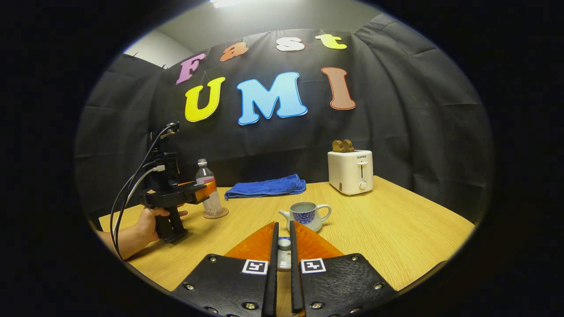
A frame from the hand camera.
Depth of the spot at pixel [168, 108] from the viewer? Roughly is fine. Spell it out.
Sixty-eight centimetres

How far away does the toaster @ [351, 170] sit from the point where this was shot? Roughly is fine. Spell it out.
Forty-one centimetres

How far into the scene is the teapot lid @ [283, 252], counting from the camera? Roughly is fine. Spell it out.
Nine centimetres

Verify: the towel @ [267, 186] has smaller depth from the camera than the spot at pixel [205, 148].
Yes

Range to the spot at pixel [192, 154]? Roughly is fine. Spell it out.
Sixty-nine centimetres

